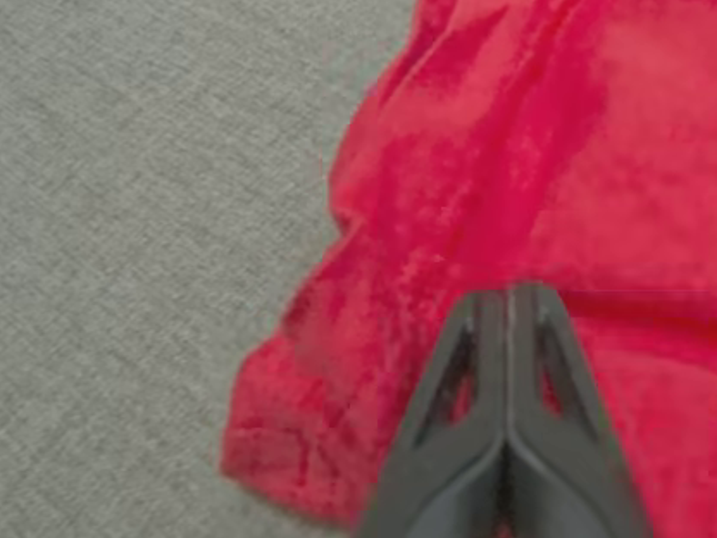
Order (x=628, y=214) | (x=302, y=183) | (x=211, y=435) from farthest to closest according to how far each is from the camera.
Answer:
(x=302, y=183) > (x=211, y=435) > (x=628, y=214)

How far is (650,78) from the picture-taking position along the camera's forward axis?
4.37 inches

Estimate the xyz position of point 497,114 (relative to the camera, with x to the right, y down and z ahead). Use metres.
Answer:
(0.019, -0.021, 0.115)

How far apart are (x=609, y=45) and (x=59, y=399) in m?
0.10

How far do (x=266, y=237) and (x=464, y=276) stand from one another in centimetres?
5.4

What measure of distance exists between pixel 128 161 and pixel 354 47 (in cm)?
5.1

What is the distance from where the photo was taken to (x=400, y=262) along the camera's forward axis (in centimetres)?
11.1

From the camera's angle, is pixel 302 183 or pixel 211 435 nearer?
pixel 211 435

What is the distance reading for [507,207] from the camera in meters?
0.11

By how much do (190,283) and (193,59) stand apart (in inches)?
2.41

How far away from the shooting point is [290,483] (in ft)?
0.40

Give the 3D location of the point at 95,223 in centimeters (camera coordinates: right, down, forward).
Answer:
(-4.8, -0.9, 16.5)

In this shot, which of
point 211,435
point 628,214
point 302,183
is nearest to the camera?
point 628,214

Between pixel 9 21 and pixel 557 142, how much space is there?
152 mm

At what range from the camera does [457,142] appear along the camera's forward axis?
4.45 inches

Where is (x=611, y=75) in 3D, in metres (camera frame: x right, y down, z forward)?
(0.035, -0.027, 0.114)

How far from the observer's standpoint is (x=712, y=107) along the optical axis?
10.6 centimetres

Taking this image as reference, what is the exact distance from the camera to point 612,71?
0.373 feet

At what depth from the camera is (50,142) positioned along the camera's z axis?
0.595 feet

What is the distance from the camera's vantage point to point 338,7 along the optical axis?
0.630 ft

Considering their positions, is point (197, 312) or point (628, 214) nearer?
point (628, 214)

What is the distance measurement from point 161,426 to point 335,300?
0.128 feet
